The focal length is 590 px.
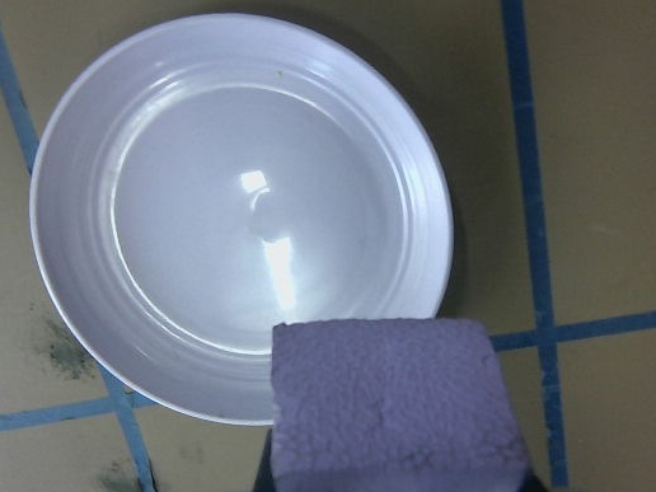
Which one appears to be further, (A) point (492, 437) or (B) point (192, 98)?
(B) point (192, 98)

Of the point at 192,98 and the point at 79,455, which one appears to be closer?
the point at 192,98

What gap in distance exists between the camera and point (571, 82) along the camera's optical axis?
27.4 cm

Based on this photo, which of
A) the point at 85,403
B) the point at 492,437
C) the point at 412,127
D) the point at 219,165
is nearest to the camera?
the point at 492,437

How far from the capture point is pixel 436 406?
0.426ft

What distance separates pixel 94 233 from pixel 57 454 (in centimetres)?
14.8

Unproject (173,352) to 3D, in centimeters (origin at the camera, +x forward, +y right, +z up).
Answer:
(31.8, -8.3, -5.7)

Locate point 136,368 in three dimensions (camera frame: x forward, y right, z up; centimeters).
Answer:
(30.9, -9.9, -6.4)

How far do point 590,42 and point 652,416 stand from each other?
208 millimetres

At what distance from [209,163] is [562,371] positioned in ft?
0.72

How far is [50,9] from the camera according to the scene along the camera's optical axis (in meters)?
0.28

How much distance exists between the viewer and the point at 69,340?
330 millimetres

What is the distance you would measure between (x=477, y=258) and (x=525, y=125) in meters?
0.07

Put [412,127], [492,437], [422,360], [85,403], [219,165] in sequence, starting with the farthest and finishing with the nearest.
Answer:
[85,403]
[219,165]
[412,127]
[422,360]
[492,437]

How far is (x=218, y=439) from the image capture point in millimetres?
345

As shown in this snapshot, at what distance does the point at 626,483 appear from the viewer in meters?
0.34

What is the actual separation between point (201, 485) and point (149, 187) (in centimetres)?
18.3

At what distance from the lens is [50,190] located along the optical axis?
28.0 cm

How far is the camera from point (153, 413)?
13.45 inches

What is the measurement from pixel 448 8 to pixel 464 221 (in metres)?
0.10

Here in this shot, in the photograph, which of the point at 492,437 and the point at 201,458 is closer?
the point at 492,437

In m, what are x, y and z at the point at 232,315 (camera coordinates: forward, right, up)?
(0.316, -0.051, -0.037)

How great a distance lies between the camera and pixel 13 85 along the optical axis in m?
0.29
